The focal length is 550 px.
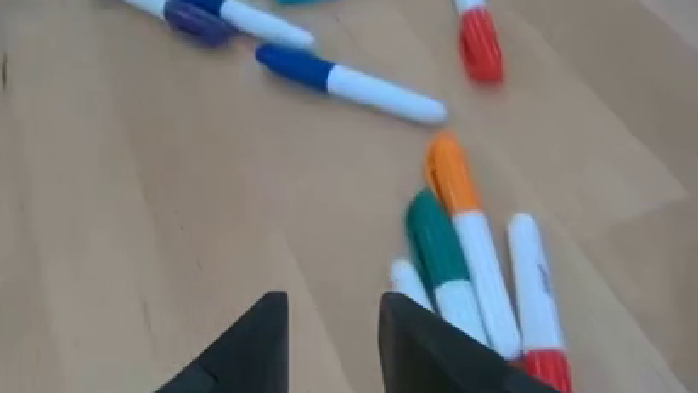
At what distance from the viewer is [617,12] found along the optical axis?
10.54 inches

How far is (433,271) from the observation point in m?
0.192

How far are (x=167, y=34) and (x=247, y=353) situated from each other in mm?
241

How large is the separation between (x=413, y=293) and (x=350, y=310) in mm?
23

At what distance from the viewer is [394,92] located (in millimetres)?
237

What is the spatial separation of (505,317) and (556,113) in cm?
9.8

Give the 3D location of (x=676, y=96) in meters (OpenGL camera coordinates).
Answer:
(0.130, 0.040, -0.240)

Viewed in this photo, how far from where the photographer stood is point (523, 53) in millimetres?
257

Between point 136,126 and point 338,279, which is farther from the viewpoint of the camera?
point 136,126

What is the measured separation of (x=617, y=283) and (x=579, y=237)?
0.020 m

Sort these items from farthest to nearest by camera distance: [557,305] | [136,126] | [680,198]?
1. [136,126]
2. [680,198]
3. [557,305]

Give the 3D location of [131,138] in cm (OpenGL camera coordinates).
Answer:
(-9.8, 2.6, -24.2)

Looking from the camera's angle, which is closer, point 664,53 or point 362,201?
point 362,201

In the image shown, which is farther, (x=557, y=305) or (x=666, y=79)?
(x=666, y=79)

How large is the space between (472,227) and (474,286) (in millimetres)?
22

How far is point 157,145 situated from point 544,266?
6.46 inches

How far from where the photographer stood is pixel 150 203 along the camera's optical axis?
0.729 feet

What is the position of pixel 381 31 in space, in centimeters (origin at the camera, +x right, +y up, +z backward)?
(1.4, 7.8, -27.0)

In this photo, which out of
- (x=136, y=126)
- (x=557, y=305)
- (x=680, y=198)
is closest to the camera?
(x=557, y=305)

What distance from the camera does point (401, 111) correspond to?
23.6 cm

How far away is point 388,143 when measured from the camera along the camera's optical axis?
233 mm

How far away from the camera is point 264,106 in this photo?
0.812ft

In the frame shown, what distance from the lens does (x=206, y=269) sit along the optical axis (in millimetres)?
205
